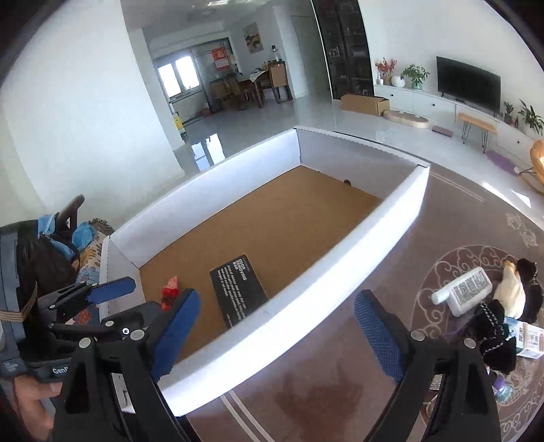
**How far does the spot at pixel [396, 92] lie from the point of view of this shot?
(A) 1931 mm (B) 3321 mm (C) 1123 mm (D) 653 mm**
(A) 1931 mm

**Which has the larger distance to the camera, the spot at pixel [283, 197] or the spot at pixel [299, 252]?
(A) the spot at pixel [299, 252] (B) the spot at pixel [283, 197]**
(B) the spot at pixel [283, 197]

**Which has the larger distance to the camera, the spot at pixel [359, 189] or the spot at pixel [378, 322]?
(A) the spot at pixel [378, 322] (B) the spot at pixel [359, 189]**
(B) the spot at pixel [359, 189]

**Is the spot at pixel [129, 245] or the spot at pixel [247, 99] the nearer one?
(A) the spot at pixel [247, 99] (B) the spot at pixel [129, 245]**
(B) the spot at pixel [129, 245]

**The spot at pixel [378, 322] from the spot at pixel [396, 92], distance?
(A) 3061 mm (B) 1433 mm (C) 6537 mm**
(A) 3061 mm

